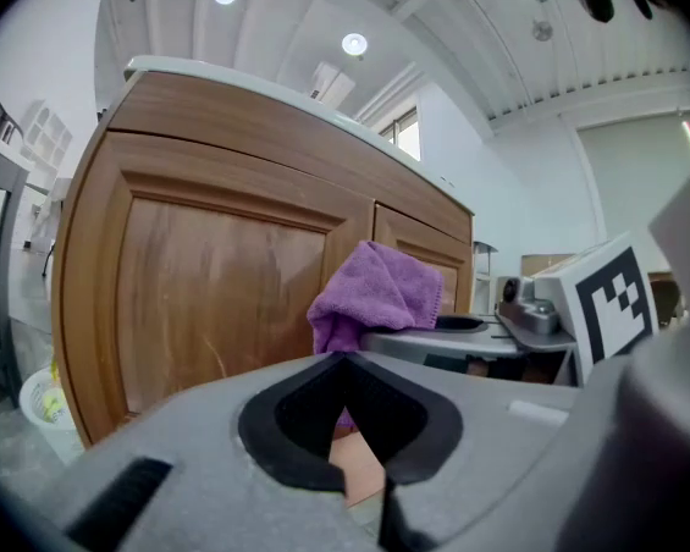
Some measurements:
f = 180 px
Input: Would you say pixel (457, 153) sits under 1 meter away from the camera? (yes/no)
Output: No.
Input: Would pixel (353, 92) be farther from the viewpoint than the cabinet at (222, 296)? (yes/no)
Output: Yes.
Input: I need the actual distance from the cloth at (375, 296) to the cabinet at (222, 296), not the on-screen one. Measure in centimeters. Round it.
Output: ~12 centimeters
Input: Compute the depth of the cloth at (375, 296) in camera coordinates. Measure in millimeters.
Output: Around 122 millimeters.
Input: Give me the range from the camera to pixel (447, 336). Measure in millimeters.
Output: The depth is 103 millimeters.
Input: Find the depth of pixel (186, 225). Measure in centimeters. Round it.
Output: I'd say 11 centimeters.
